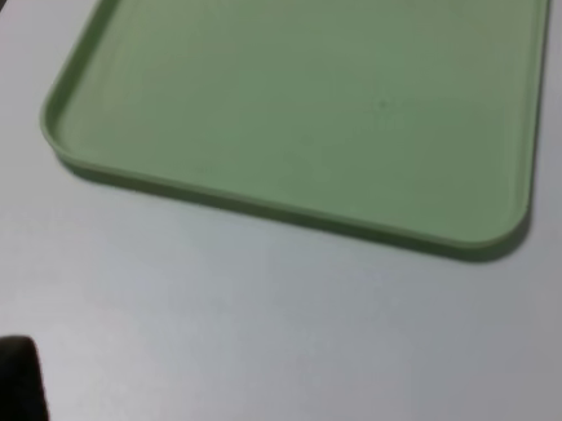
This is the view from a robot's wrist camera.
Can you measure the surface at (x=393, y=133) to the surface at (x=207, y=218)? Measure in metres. 0.101
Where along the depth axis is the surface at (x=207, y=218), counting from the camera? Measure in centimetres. 36.9
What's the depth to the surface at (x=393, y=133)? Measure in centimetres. 38.7
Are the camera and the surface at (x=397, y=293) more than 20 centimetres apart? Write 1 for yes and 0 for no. 1
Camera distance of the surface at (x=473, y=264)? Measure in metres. 0.353
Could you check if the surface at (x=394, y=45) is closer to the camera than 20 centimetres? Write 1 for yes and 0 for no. 0
